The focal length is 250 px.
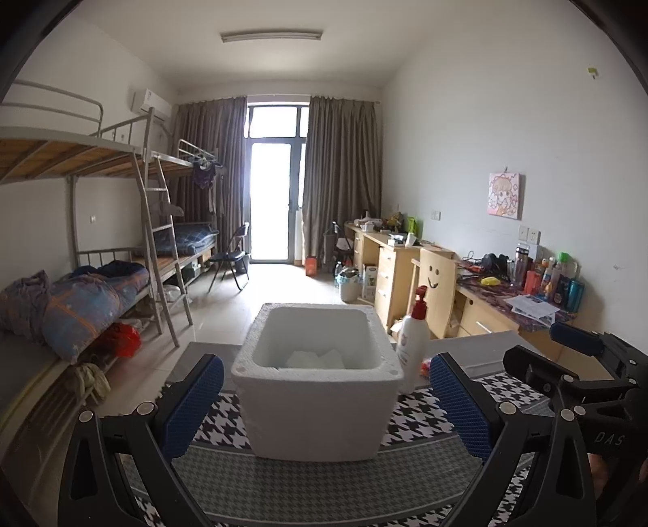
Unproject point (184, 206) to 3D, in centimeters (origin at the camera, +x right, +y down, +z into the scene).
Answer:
(-222.2, -119.7, 334.0)

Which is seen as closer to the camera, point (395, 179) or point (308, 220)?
point (395, 179)

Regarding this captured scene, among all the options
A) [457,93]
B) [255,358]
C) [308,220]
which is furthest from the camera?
[308,220]

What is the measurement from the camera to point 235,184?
3348 mm

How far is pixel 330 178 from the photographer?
3527 millimetres

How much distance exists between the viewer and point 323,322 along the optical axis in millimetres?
375

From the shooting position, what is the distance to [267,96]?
9.928 ft

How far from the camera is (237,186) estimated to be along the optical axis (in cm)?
336.2

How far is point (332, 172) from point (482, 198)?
97.46 inches

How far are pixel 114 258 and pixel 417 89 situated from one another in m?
3.576

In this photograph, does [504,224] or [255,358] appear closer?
[255,358]

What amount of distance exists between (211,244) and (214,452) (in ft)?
11.092

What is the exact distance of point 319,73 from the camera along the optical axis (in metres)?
2.760

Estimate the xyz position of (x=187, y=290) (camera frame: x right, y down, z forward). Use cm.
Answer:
(-168.5, 10.3, 271.4)

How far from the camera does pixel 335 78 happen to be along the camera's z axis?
2909 millimetres

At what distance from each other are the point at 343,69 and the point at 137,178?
314.6cm

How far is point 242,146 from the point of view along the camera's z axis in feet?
10.546
